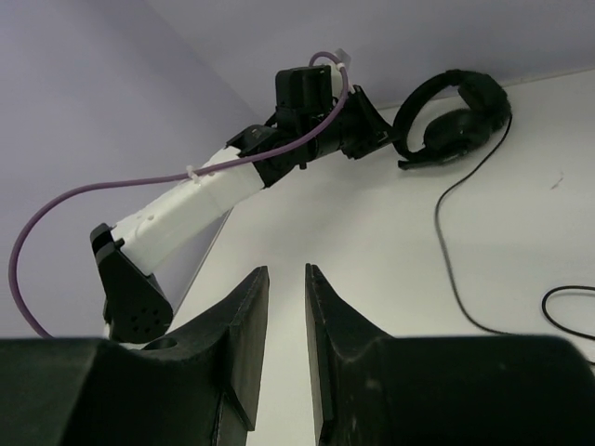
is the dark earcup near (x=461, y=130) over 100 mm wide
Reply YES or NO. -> NO
